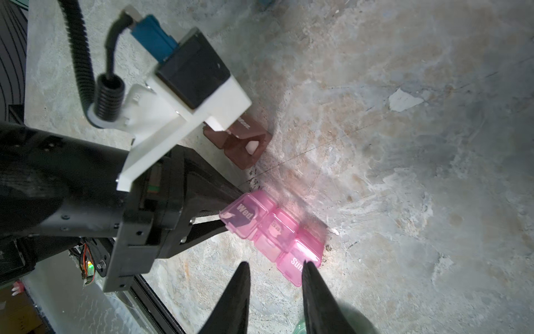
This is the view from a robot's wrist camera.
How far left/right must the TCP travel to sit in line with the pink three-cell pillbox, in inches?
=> 0.6in to the left
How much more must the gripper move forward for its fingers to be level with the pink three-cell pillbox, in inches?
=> Roughly 2.7in
